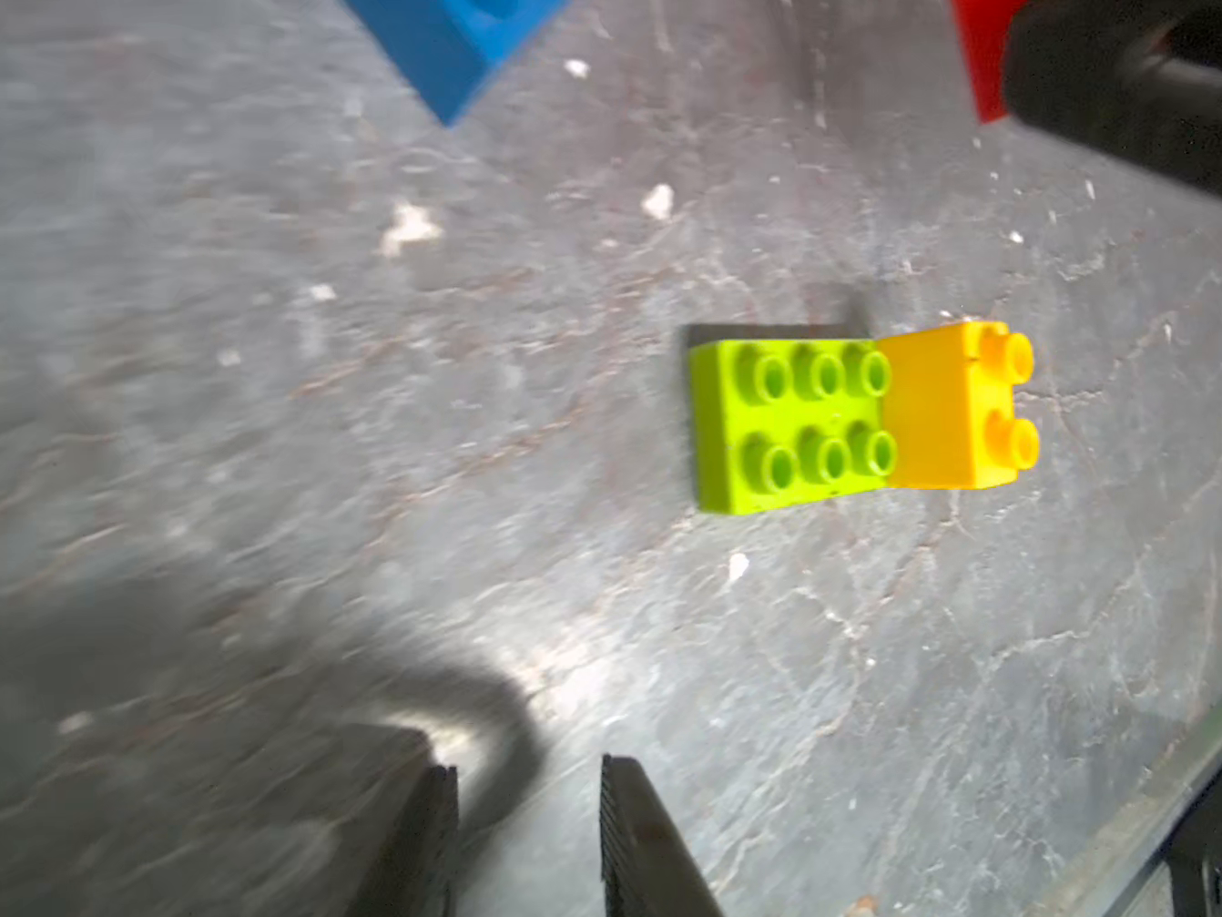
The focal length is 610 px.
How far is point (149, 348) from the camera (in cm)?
8.0
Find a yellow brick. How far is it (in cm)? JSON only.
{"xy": [960, 366], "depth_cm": 12.3}
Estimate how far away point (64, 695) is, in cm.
7.5
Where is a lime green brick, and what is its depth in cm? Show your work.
Location: (796, 443)
Endpoints: (788, 341), (799, 502)
Apparent span = sqrt((799 - 788)**2 + (502 - 341)**2) = 161 px
Actual span ~ 3.0 cm
Distance from the camera = focal length * actual span / apparent span = 610 * 3.0 / 161 = 11.4 cm
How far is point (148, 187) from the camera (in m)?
0.080
